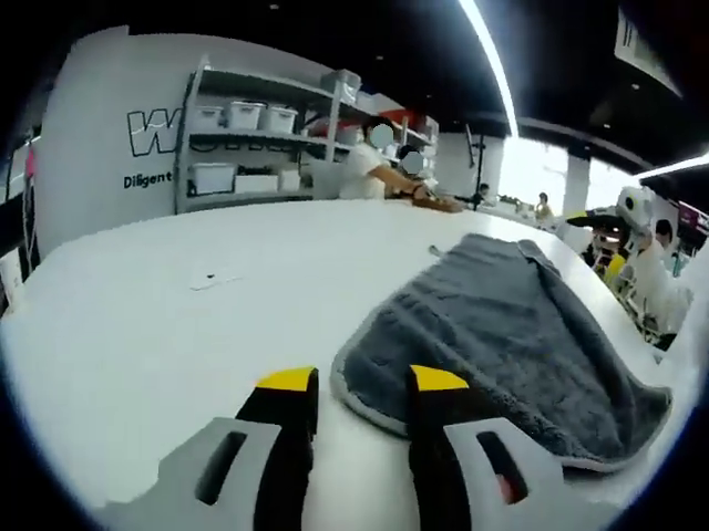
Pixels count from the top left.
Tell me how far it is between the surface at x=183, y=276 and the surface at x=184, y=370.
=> About 16.2 cm
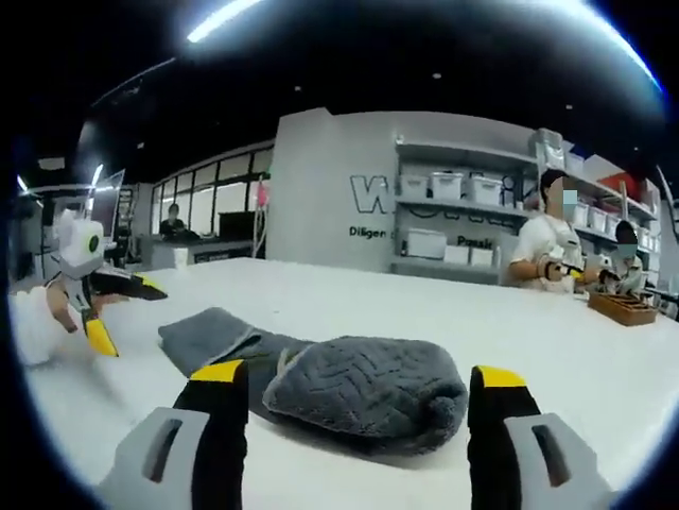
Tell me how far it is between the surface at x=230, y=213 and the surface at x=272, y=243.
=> About 126.1 cm
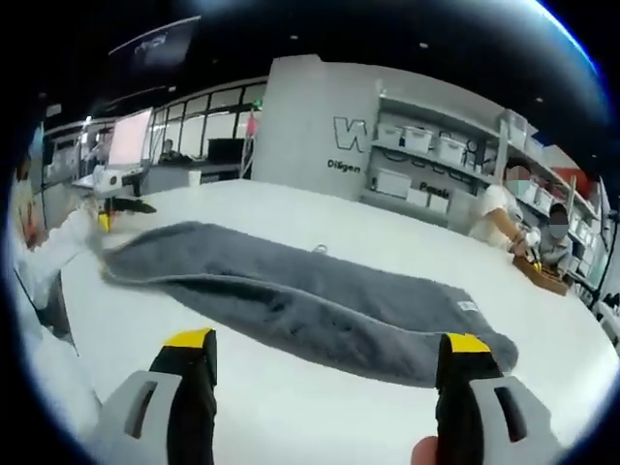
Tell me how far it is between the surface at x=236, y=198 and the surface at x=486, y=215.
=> About 139.2 cm
